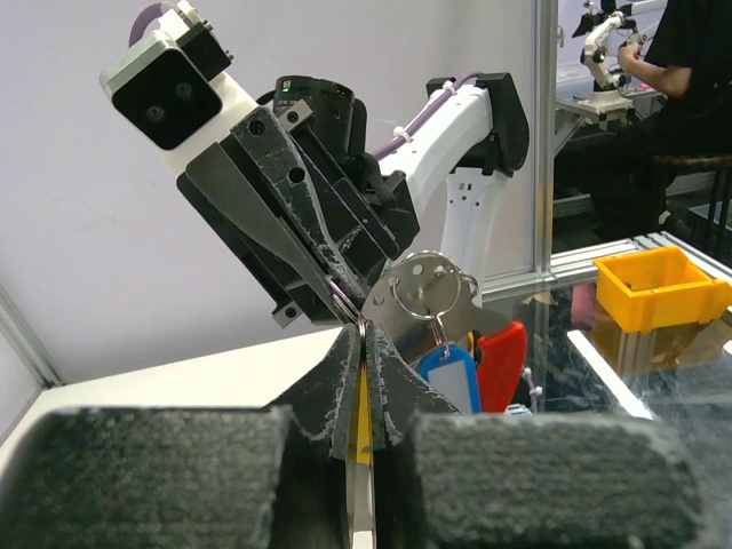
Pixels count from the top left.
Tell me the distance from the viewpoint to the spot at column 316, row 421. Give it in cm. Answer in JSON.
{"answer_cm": 7.2}
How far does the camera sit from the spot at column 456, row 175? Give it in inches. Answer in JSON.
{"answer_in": 21.2}
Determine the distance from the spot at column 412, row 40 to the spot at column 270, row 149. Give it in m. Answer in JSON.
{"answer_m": 0.564}
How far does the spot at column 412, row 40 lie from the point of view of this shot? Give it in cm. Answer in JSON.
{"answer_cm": 67.3}
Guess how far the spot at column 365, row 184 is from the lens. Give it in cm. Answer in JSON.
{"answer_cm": 34.2}
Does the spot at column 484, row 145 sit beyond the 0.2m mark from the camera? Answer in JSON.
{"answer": true}
